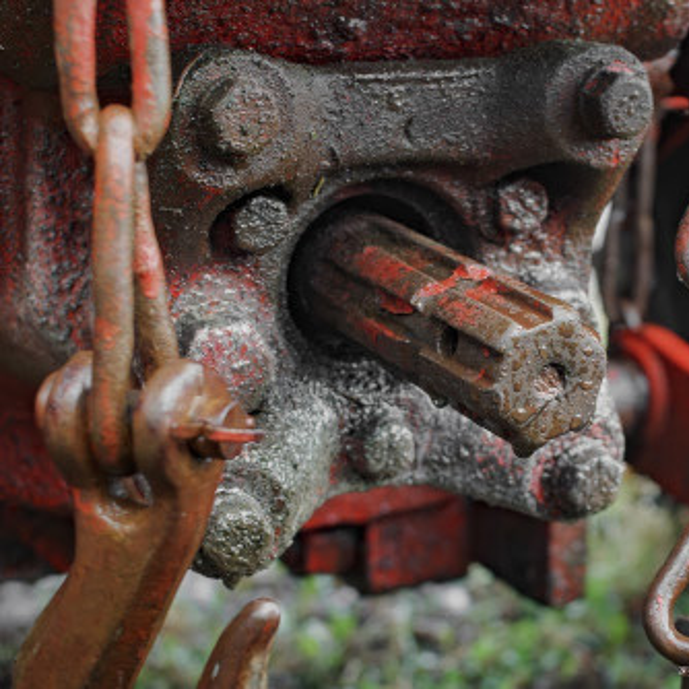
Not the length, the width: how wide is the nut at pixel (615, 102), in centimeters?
Just about 2.0 cm.
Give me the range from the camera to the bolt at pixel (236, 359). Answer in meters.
It's 0.516 m away.
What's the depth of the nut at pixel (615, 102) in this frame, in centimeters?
Close to 53.4 cm.
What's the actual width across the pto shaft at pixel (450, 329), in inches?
The pto shaft at pixel (450, 329): about 1.3 in.
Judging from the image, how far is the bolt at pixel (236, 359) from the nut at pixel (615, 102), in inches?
They're about 4.8 in apart.
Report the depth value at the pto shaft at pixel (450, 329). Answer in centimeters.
48.7 cm or so.
